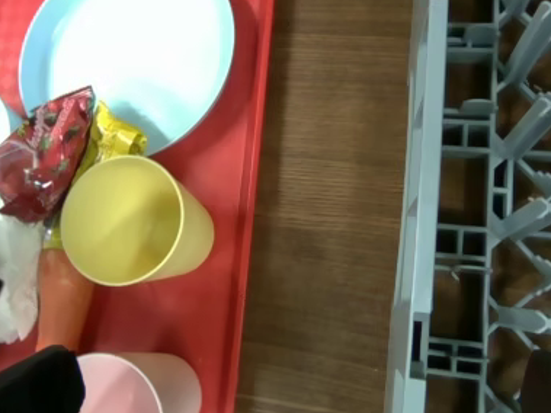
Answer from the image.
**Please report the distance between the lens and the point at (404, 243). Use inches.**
10.3 inches

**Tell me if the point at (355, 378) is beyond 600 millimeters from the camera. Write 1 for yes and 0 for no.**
0

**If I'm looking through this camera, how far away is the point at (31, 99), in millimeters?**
388 millimeters

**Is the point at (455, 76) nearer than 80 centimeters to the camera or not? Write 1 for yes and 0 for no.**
1

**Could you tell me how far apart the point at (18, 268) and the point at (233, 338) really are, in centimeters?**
14.9 centimeters

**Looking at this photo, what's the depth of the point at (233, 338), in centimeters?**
32.3 centimeters

